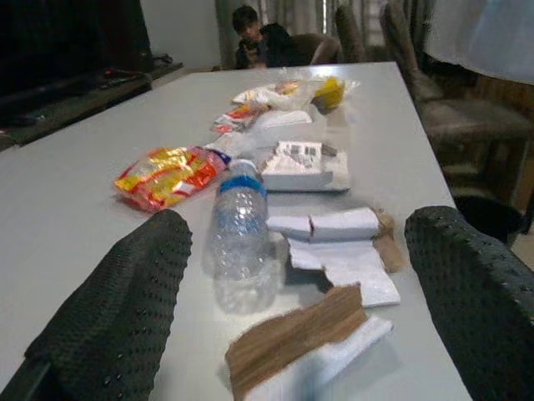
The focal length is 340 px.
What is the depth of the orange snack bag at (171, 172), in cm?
40.3
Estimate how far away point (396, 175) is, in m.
0.38
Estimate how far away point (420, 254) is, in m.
0.09
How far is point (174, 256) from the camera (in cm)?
8.7
